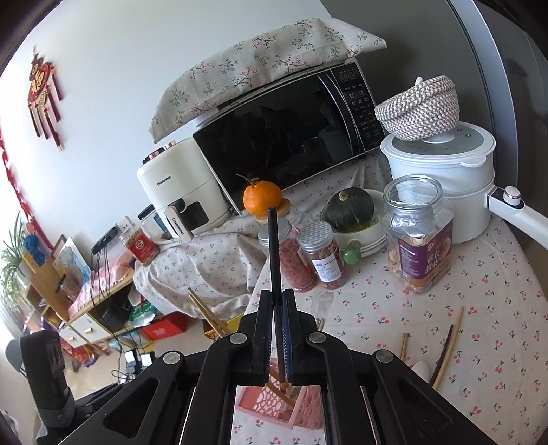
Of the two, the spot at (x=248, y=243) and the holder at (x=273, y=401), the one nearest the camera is the holder at (x=273, y=401).
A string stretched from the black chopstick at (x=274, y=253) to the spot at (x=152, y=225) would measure 73.9 centimetres.
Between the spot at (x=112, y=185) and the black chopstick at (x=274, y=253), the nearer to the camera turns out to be the black chopstick at (x=274, y=253).
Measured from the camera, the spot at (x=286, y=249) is 36.2 centimetres away.
